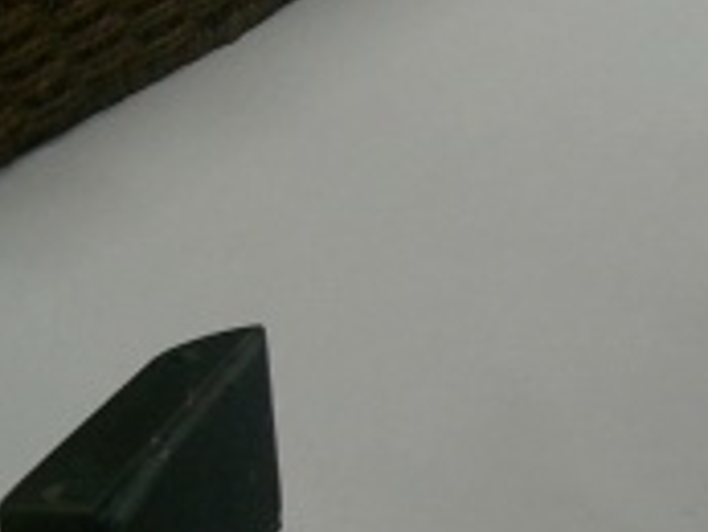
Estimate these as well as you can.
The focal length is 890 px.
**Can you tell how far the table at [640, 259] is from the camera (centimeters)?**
Somewhere near 23.9 cm.

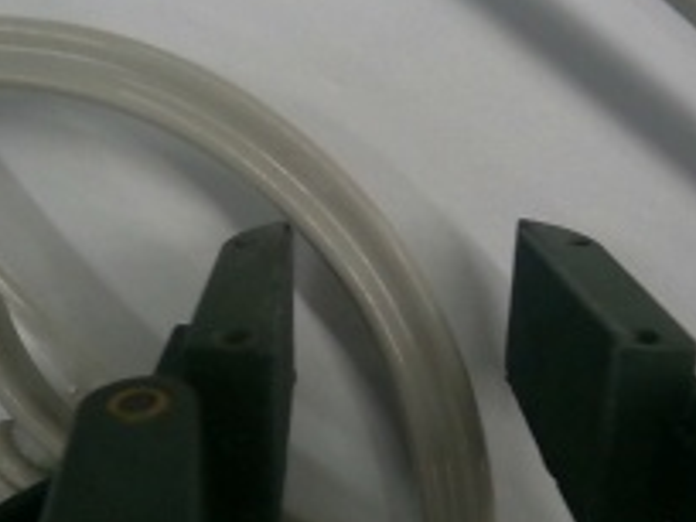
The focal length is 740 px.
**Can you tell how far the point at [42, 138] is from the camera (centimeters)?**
Somewhere near 11.3 cm.

